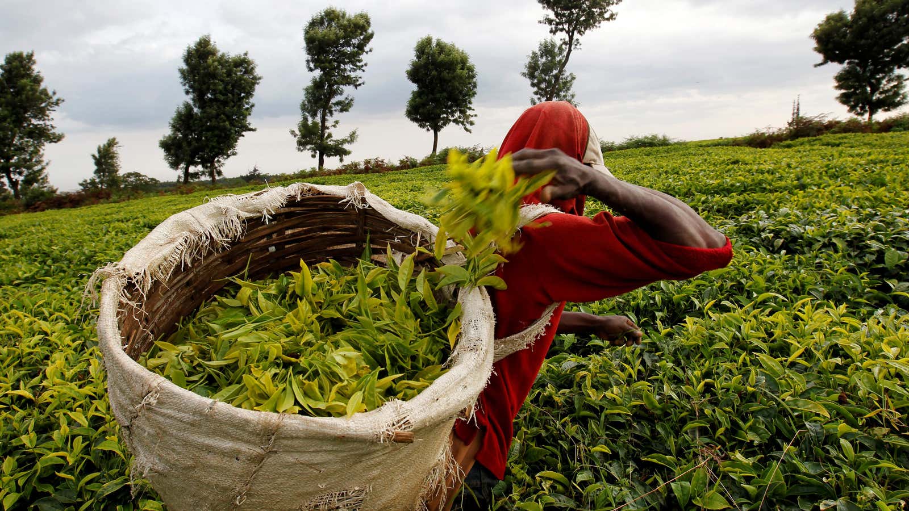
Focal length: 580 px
**Is the gap between the camera and the red sleeve near (604, 256) smaller than 79 inches? Write 1 for yes and 0 for no.**
1

**What's the spatial distance between point (497, 398) and the red sleeve near (604, 256) (inches)?**
18.4 inches

**From the camera, how far is point (303, 229) (inches)?**
65.9 inches

**Guess how far the red garment near (563, 278) is from the lens. Answer in inches.**
46.5 inches

**What's the z-distance of the red head wrap near (550, 137) from the camera (inches)?**
50.8 inches

**Is point (326, 372) more distant from the camera than 100 inches? Write 1 for yes and 0 for no.**
0

